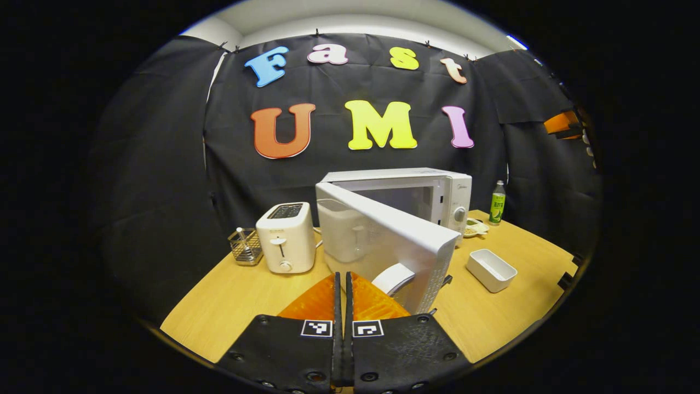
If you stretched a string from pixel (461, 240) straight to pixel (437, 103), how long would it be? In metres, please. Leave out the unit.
0.83
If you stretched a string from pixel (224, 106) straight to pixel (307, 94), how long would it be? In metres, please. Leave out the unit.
0.43
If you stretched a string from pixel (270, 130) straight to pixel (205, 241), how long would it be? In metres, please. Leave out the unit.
0.66
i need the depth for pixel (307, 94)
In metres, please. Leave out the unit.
0.68
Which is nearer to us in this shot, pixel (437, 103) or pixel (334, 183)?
pixel (334, 183)
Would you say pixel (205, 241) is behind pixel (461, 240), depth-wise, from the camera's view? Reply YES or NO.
YES
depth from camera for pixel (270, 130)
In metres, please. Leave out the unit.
0.68
